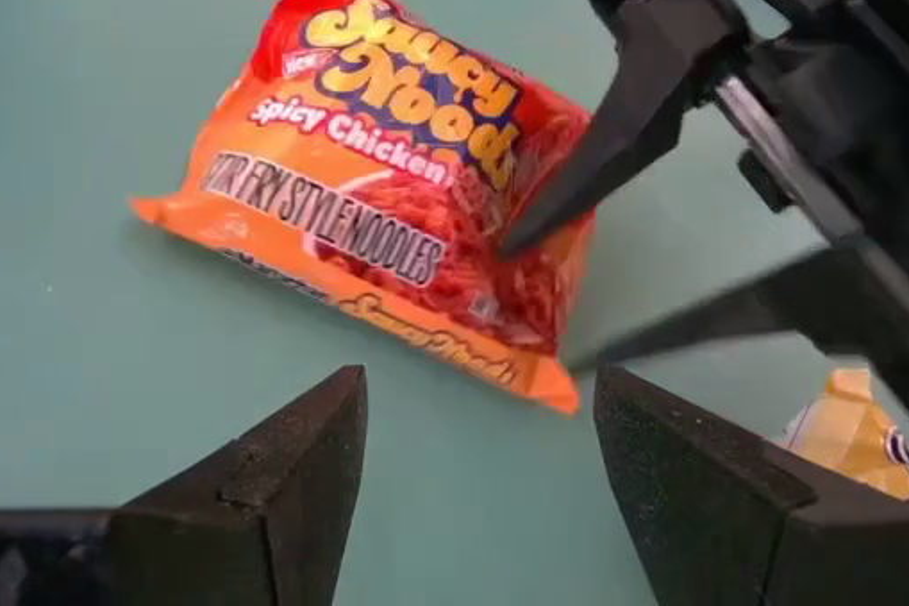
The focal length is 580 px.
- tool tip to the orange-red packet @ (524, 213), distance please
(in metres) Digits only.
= 0.081
